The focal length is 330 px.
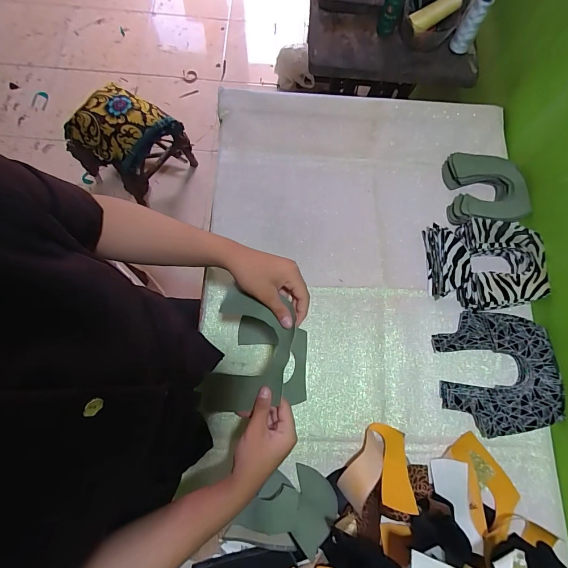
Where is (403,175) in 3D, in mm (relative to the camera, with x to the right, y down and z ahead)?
(247, -224, 672)

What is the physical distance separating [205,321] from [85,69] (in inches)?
72.49

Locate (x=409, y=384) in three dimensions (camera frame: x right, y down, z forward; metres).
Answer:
(0.214, 0.171, 0.556)

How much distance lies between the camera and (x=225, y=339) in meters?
0.57

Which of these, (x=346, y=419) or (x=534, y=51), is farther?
(x=534, y=51)

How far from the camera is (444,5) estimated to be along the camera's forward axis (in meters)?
0.70

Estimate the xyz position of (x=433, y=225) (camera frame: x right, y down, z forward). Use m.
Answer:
(0.281, -0.110, 0.614)

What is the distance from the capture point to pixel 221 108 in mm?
685

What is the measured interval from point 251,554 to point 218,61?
2.05 metres

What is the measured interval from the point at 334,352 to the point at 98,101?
3.930 ft

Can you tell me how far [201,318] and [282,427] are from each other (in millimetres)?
256

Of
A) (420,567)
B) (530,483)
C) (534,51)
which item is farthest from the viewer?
(534,51)

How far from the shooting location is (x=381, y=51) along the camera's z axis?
2.492 ft

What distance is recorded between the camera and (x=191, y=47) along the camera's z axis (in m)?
1.77

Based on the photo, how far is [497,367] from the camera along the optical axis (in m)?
0.57

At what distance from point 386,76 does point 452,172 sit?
0.30 m

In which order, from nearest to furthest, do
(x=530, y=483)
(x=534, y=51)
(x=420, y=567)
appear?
(x=420, y=567), (x=530, y=483), (x=534, y=51)

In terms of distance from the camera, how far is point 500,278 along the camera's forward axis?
0.57 m

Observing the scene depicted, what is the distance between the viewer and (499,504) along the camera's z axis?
0.51m

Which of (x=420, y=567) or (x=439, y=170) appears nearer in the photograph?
(x=420, y=567)

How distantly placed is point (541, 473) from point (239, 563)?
49.4 centimetres

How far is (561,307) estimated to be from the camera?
549 mm
